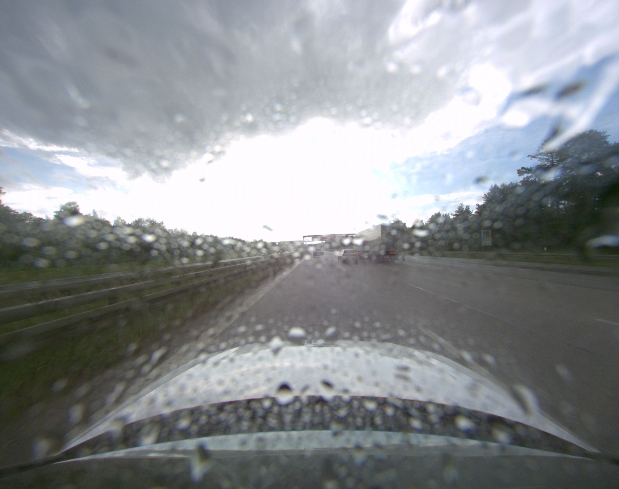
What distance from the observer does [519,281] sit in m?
10.4

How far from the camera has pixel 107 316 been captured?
3974 mm

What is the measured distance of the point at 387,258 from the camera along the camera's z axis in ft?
77.4

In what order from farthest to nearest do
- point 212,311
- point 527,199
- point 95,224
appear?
point 95,224 > point 527,199 > point 212,311

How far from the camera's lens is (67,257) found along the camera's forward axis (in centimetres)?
4884

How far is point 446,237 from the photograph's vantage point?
206ft

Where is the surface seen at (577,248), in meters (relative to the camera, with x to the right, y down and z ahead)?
(33.77, 0.50, 29.87)

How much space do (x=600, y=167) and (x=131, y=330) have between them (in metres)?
51.8

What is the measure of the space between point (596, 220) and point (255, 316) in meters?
38.1

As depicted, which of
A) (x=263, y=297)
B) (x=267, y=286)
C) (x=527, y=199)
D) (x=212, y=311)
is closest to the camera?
(x=212, y=311)

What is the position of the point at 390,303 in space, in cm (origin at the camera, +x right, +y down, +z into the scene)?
(230, 165, 676)

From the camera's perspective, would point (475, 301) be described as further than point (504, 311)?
Yes

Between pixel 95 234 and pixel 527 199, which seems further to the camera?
pixel 95 234

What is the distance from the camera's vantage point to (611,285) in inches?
345

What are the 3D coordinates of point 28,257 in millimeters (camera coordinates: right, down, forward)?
(-46955, 2113, 41826)

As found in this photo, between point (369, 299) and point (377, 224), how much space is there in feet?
56.9

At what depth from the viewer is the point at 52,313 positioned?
11.0ft

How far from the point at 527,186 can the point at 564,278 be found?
33.6 metres

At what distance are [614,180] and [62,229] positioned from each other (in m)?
86.4

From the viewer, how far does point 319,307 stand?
20.8 ft

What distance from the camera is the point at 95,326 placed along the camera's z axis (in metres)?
3.69

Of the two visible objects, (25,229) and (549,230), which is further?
(25,229)

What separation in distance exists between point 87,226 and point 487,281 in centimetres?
7401
